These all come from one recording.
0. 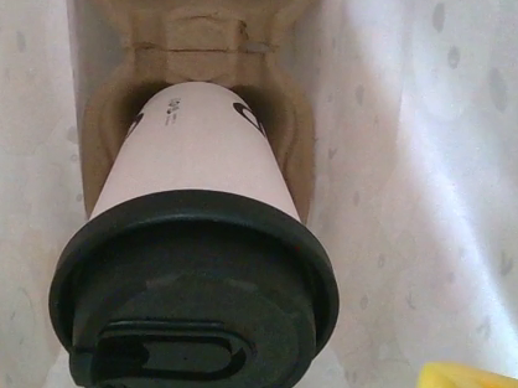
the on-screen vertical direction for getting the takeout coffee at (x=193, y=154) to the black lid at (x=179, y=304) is down
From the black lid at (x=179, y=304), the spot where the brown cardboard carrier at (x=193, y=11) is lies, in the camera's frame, 2 mm to the right, 111 mm up and 87 mm forward.
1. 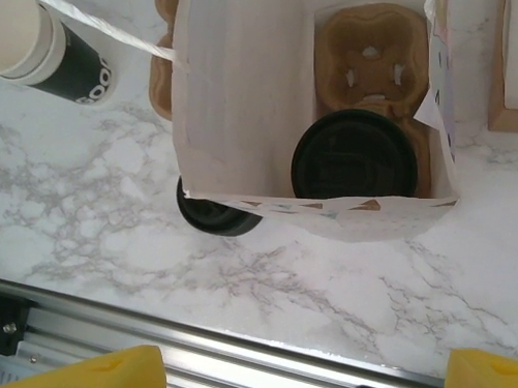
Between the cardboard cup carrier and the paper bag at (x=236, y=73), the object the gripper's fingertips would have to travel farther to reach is the cardboard cup carrier.
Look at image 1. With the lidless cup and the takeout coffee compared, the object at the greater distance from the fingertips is the lidless cup.
